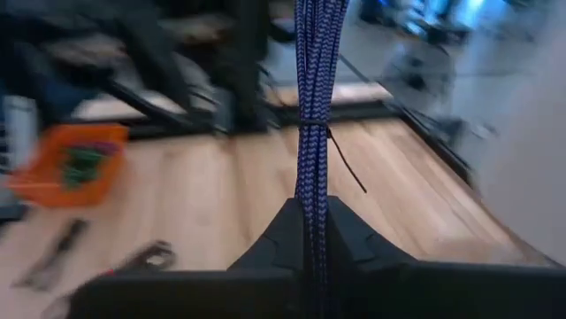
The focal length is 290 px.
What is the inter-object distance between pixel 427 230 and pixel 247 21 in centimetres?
38.8

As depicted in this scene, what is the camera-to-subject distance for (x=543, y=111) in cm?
19.2

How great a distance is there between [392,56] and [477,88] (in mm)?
1039

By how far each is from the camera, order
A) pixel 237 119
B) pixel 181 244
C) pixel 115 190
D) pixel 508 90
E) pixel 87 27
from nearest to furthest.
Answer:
pixel 87 27 < pixel 181 244 < pixel 115 190 < pixel 237 119 < pixel 508 90

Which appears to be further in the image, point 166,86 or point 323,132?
point 166,86

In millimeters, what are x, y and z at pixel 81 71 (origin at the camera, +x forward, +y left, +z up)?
(180, 126, 57)

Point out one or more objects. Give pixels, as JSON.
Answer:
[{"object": "blue braided cable", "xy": [311, 116]}]

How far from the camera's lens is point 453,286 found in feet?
0.11

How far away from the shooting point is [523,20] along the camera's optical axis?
4242 millimetres

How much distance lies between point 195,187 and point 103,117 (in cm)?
30.0

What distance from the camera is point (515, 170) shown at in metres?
0.21

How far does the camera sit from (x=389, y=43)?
3914mm

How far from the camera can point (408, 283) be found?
43 mm

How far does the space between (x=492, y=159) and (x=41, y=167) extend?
58.0 cm

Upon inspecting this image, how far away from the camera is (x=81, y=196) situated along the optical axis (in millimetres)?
412

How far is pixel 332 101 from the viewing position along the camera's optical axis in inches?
27.11

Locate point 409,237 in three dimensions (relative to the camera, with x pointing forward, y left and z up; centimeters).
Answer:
(40.9, -18.5, -11.0)

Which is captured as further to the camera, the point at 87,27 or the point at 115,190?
the point at 115,190
